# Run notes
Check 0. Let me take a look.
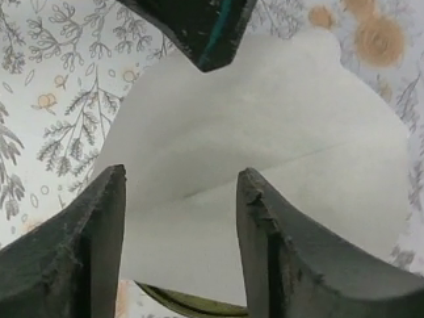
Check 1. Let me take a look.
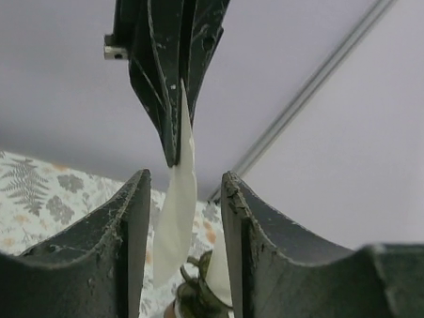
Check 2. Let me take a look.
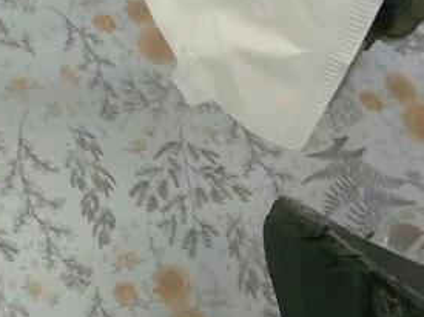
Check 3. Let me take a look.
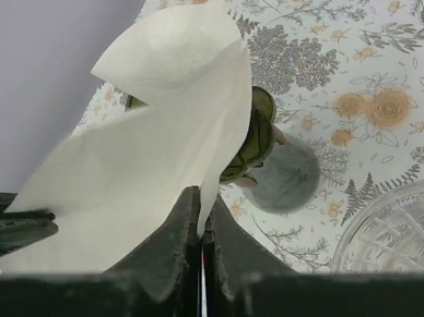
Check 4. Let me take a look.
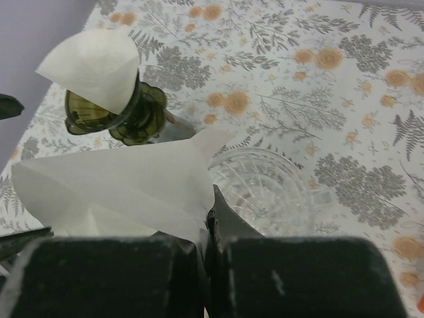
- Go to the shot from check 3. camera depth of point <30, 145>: 74 centimeters.
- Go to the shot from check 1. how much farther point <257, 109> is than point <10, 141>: 18 centimeters.
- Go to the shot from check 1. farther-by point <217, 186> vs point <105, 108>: 32 centimeters.
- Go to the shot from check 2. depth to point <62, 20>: 54 centimeters.
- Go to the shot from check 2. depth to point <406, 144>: 60 centimeters.
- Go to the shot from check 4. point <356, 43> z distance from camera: 43 centimeters.
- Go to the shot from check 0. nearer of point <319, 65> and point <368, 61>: Point <319, 65>.
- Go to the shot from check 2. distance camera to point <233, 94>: 24 centimeters.
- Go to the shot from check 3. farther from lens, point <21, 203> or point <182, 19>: Point <182, 19>.
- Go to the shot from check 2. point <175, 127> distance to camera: 54 centimeters.
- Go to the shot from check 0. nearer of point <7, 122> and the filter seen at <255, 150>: The filter seen at <255, 150>.
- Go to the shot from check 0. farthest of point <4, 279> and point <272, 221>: Point <272, 221>.
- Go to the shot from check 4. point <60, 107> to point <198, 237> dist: 66 centimeters.
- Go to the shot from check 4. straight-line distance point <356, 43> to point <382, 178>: 23 centimeters.
